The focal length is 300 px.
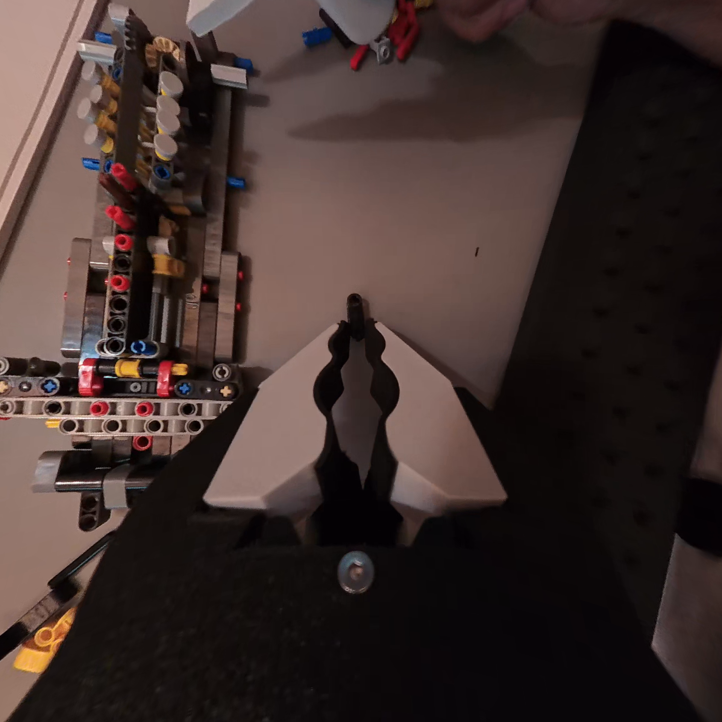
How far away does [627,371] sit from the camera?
147mm

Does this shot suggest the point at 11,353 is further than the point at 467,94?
No

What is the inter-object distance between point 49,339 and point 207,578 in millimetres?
161

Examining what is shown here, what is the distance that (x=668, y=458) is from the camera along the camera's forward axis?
14.6cm

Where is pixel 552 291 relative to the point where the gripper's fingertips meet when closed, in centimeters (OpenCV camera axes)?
(9.7, -2.0, 0.0)

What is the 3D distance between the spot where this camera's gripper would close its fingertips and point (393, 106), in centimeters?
12.9

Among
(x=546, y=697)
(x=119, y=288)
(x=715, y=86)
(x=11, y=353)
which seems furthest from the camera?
(x=715, y=86)

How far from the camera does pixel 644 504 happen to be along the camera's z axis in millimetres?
142

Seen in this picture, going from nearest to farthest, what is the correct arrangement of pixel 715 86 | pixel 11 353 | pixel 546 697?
pixel 546 697 < pixel 11 353 < pixel 715 86

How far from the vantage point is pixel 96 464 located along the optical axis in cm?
12.8

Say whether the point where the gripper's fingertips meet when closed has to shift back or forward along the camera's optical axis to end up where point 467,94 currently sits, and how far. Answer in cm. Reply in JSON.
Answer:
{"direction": "forward", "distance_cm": 2.0}

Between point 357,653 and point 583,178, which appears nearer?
point 357,653

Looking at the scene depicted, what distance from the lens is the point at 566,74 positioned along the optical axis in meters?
0.18

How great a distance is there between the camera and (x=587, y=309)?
0.486 ft

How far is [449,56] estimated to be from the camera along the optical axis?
0.17 meters

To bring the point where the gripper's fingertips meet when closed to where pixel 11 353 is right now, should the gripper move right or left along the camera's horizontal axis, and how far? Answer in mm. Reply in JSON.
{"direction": "left", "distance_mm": 163}

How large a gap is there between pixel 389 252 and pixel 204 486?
0.14 m

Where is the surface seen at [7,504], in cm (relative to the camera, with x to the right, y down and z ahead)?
(-15.9, 6.5, 13.7)

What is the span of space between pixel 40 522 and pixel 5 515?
15mm

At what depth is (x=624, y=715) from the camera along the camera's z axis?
3.7 cm

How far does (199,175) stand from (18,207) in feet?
0.30

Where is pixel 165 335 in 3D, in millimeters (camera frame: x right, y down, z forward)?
(-93, -12, 144)

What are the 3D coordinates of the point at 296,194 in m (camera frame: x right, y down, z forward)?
(-0.034, -0.088, 0.160)

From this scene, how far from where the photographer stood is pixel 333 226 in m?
0.16

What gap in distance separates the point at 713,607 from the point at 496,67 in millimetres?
301

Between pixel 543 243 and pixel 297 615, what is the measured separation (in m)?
0.20

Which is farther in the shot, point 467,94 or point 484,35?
point 467,94
